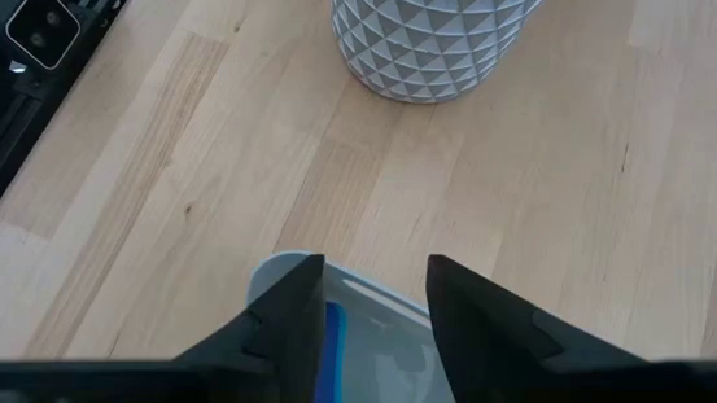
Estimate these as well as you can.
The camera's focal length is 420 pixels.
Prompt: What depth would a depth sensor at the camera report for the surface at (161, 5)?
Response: 32.2 centimeters

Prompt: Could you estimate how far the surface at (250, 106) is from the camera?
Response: 30.2 centimeters

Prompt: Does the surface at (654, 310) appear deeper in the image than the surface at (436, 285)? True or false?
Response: true

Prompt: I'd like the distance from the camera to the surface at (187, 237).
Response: 27.5 centimeters

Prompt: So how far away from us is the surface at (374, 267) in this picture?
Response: 27.7 centimeters

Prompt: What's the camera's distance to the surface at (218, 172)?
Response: 28.8 centimeters

